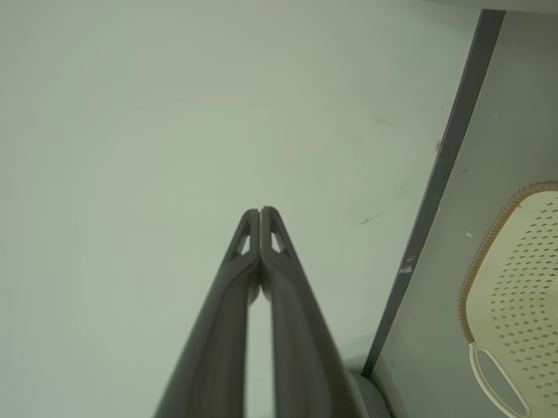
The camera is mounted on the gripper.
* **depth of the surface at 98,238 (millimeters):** 578
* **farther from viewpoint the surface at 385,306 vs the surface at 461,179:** surface at 385,306
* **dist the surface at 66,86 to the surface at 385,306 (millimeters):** 1005
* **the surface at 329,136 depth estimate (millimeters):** 569
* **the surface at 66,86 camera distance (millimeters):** 405
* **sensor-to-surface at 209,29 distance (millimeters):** 420
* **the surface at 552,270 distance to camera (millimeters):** 445
